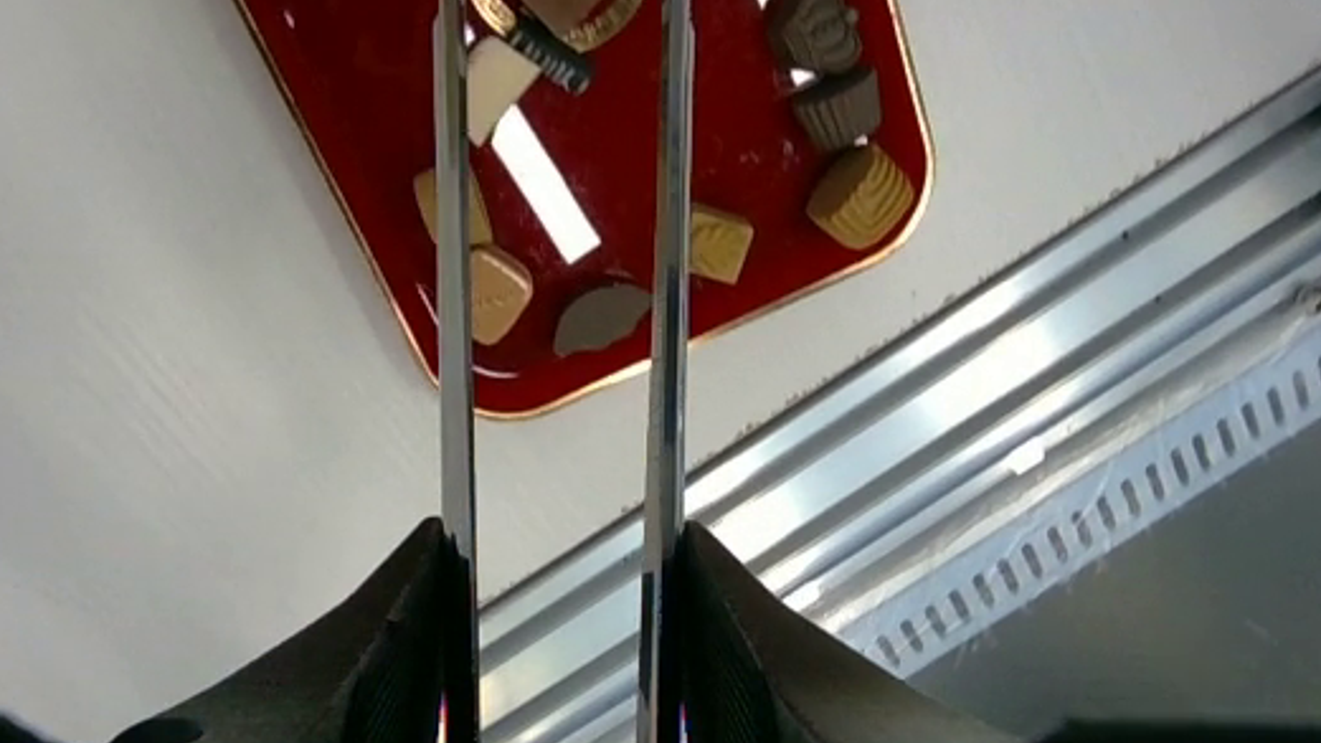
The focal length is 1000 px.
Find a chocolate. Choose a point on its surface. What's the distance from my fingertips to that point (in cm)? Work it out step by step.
Where the fingertips would meet: pixel (560, 543), depth: about 14.9 cm
Chocolate: pixel (837, 110), depth: about 28.9 cm
Ahead = object depth - fingertip depth = 28.9 - 14.9 = 14.0 cm
Right of the fingertips: about 7.7 cm
Down from the fingertips: about -10.9 cm
Total distance = sqrt(ahead^2 + right^2 + down^2) = sqrt(14.0^2 + 7.7^2 + (-10.9)^2) = 19.3 cm
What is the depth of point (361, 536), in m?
0.334
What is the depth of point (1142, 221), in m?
0.342
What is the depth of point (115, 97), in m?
0.272
